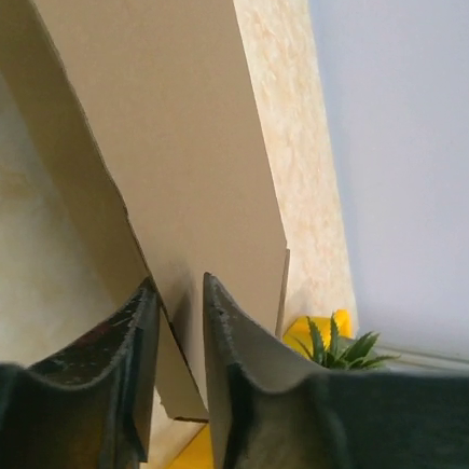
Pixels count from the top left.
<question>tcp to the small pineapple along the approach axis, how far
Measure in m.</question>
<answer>0.074</answer>
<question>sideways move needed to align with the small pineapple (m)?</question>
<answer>0.147 right</answer>
